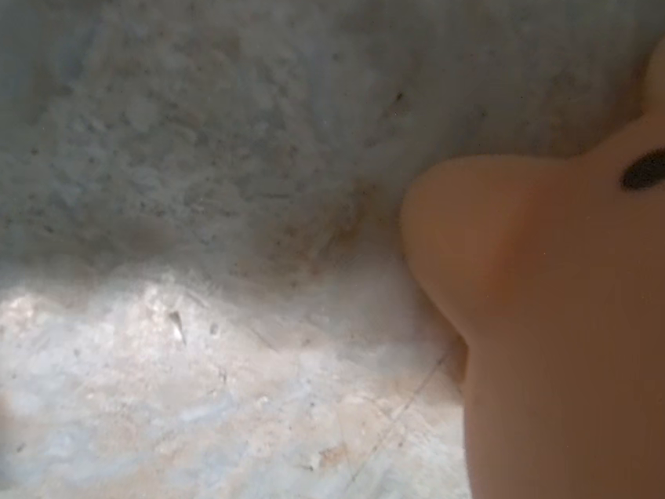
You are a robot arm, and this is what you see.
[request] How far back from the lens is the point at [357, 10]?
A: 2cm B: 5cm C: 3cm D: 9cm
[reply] D: 9cm
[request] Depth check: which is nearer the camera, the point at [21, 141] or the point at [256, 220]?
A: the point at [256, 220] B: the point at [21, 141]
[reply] B: the point at [21, 141]
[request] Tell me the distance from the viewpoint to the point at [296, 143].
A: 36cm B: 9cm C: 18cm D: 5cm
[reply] B: 9cm
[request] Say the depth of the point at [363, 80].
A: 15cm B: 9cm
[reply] B: 9cm
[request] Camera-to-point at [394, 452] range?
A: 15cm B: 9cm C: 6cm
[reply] A: 15cm
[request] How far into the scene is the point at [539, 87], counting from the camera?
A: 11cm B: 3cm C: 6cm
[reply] A: 11cm
